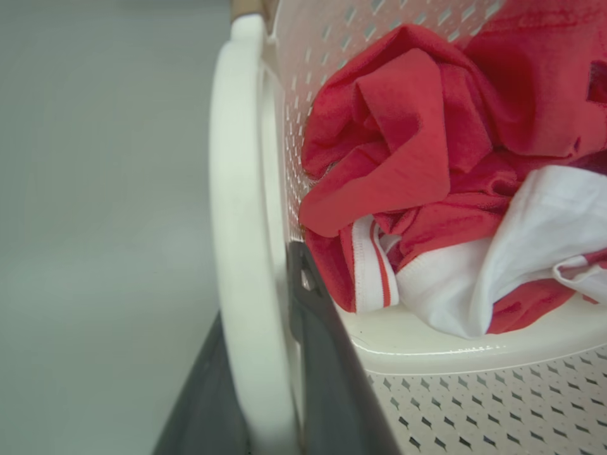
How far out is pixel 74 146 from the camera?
336 mm

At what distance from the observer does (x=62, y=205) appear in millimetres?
326

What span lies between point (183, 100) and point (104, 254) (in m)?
0.20

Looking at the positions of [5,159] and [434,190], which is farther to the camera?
[5,159]

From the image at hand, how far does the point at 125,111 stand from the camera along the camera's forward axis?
350mm

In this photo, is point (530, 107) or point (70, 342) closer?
point (530, 107)

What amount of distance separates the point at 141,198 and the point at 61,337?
0.18 m

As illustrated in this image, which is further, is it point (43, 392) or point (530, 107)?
point (43, 392)

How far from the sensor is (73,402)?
0.961ft

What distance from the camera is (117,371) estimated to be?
1.016 ft

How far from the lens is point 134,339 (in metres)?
0.32

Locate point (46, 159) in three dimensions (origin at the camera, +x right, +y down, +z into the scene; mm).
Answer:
(-297, -80, 329)

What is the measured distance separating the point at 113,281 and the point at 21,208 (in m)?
0.14

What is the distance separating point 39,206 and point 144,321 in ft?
0.59

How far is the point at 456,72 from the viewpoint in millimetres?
135

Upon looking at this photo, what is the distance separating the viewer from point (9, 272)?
30.8cm

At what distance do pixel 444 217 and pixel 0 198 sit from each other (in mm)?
444

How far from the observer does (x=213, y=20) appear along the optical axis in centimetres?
37.3

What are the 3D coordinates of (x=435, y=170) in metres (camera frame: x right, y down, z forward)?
(0.049, -0.021, 0.121)

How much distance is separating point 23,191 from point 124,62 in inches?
7.56

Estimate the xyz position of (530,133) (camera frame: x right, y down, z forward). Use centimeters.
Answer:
(9.2, -3.8, 13.3)
